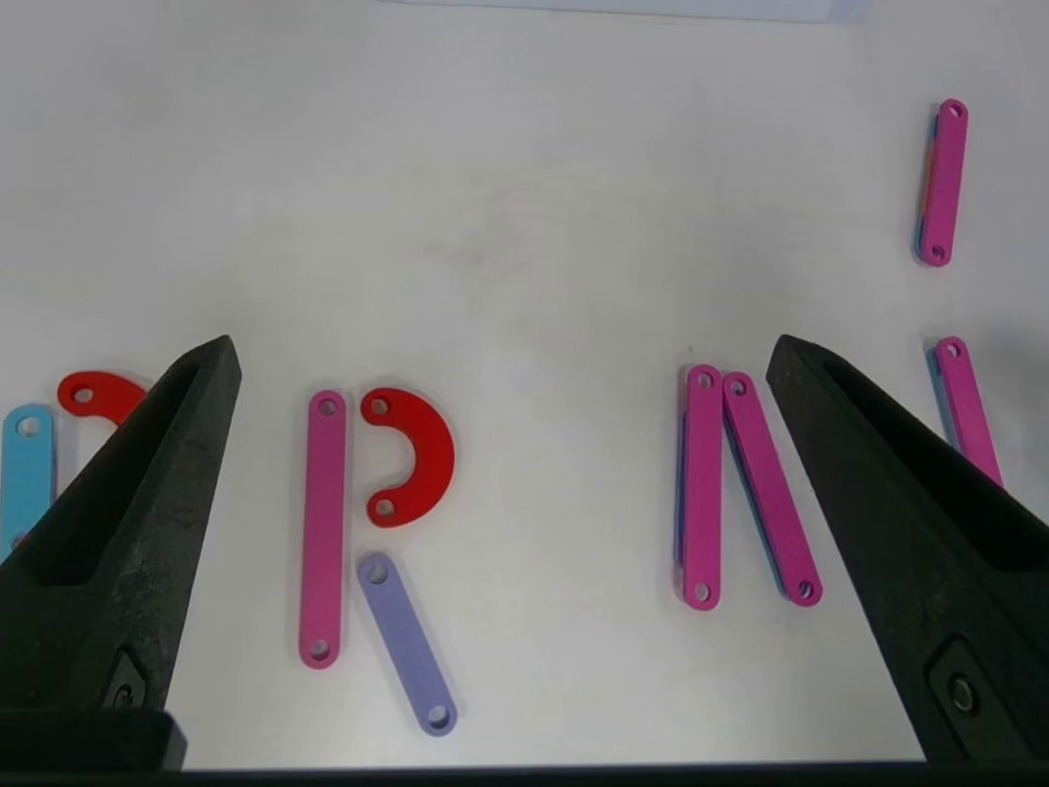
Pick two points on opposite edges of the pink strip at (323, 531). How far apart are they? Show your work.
Actual size ≈ 12.9 cm
Edge pixels: (318, 668), (330, 391)
Size in the image = √((330 - 318)² + (668 - 391)²) = 277 px
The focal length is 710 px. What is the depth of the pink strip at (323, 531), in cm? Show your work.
Distance = focal length × actual size / size in the image = 710 × 12.9 / 277 = 33.1 cm
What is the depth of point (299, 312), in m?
0.362
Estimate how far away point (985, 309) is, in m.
0.454
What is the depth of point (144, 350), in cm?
34.1
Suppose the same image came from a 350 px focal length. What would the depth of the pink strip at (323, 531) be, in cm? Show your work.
Distance = focal length × actual size / size in the image = 350 × 12.9 / 277 = 16.3 cm
